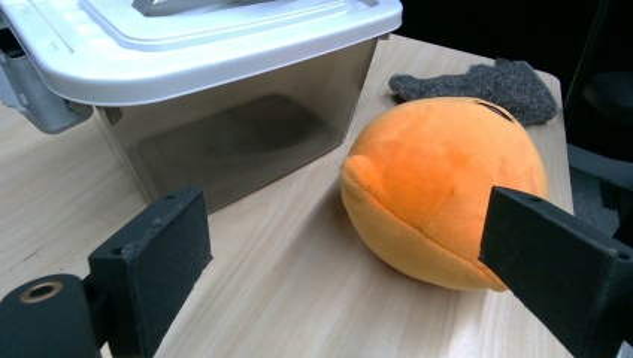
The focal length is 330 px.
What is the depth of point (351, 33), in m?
0.211
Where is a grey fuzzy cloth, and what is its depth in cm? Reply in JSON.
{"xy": [484, 79], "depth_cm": 39.9}
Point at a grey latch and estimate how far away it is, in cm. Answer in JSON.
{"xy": [29, 96], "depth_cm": 15.8}
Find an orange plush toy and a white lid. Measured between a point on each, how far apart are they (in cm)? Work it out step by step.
Orange plush toy: at (448, 179), depth ≈ 17.0 cm
White lid: at (224, 45), depth ≈ 17.2 cm
Gap across the image ≈ 13.8 cm
Depth gap = 17.2 − 17.0 = 0.2 cm
Distance = √(gap across the image² + depth gap²) = √(13.8² + 0.2²) = 13.8 cm
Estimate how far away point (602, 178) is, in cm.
133.1
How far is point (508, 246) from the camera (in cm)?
8.9
